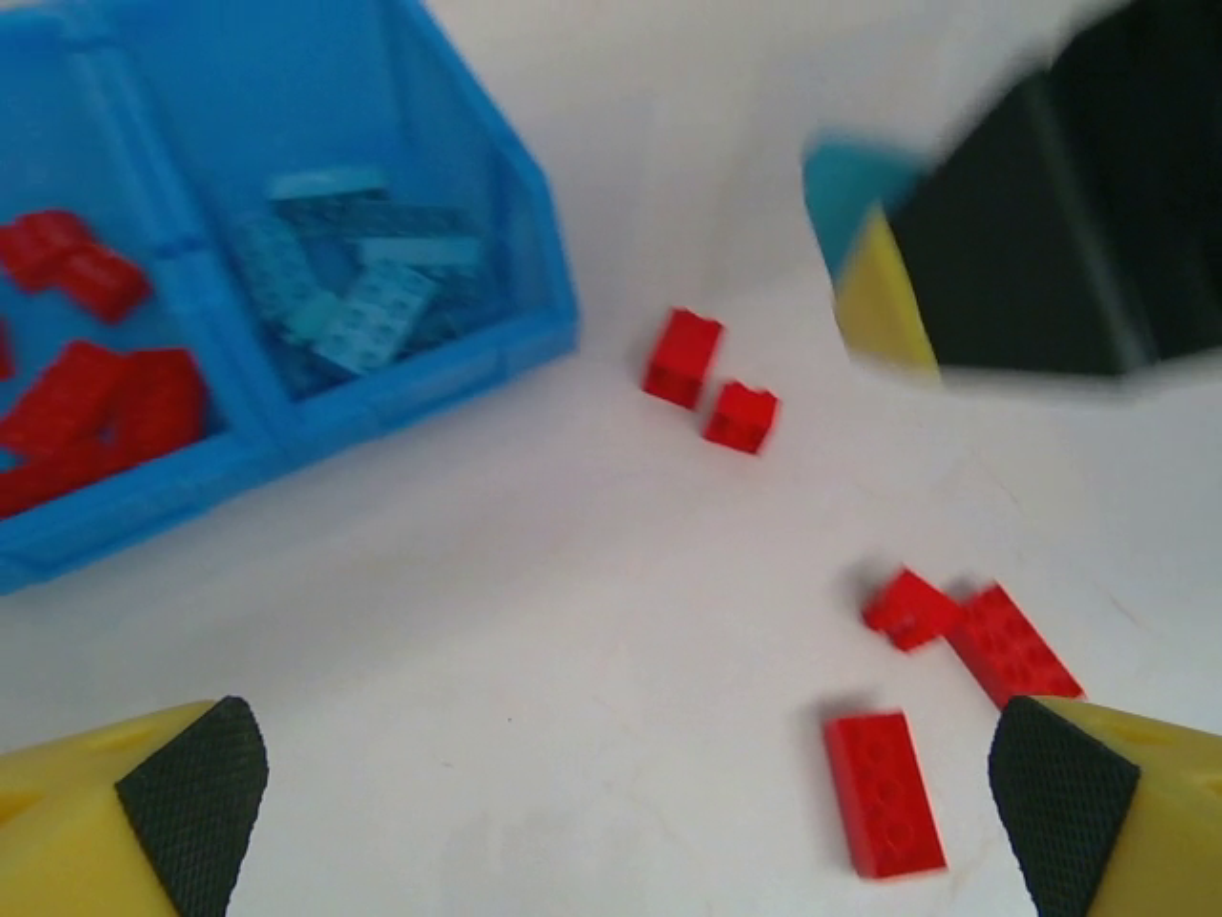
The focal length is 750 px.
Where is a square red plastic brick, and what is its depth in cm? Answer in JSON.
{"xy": [680, 362], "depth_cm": 38.8}
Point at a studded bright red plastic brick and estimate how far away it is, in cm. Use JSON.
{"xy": [875, 772], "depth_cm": 31.7}
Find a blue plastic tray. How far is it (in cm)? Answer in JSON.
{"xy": [197, 142], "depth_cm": 42.3}
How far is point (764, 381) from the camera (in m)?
0.425
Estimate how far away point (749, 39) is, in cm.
56.1
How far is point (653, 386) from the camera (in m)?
0.408
